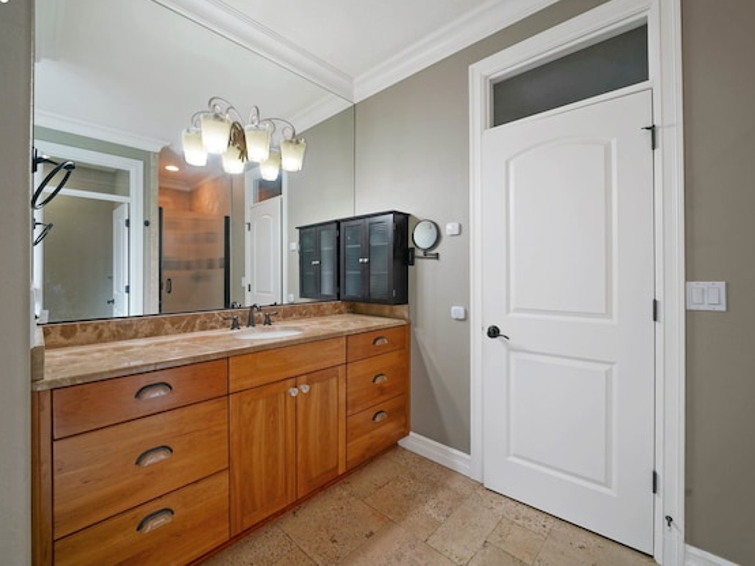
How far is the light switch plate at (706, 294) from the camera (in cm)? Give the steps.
Endpoints: (686, 296), (726, 296)
True span ≈ 16.5 cm
Apparent span = 726 - 686 = 40 px
Focal length ≈ 320 px
Distance from the camera = focal length * true span / apparent span = 320 * 16.5 / 40 = 132.0 cm
